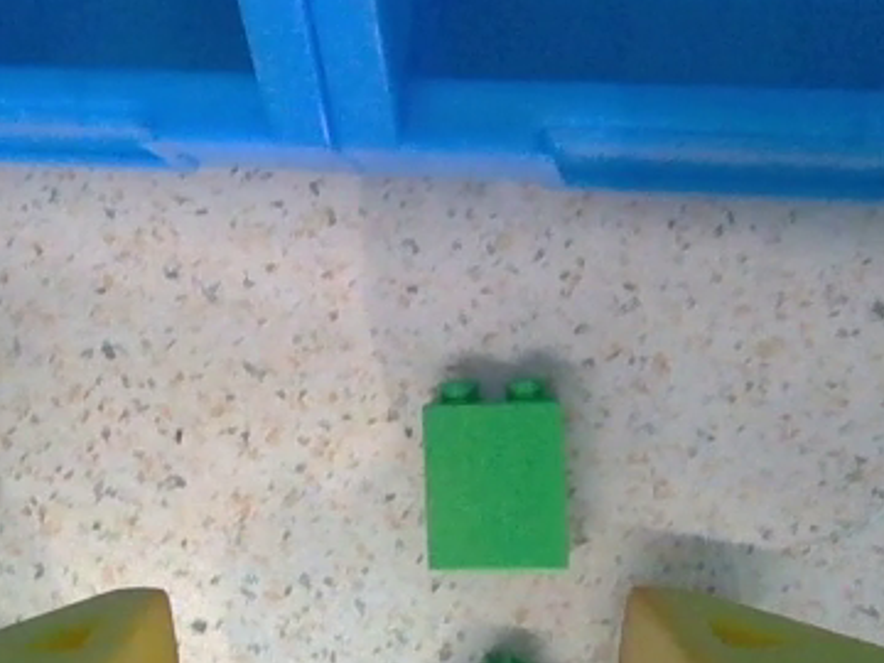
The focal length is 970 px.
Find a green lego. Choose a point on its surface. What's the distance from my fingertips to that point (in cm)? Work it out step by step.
Where the fingertips would meet: pixel (396, 637), depth: about 9.3 cm
Green lego: pixel (494, 455), depth: about 21.8 cm
Forward = object depth - fingertip depth = 21.8 - 9.3 = 12.5 cm
Right of the fingertips: about 2.4 cm
Down from the fingertips: about 0.5 cm
Straight-line distance = sqrt(forward^2 + right^2 + down^2) = sqrt(12.5^2 + 2.4^2 + 0.5^2) = 12.7 cm
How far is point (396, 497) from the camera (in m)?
0.236
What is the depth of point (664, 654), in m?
0.079
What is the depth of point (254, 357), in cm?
24.5
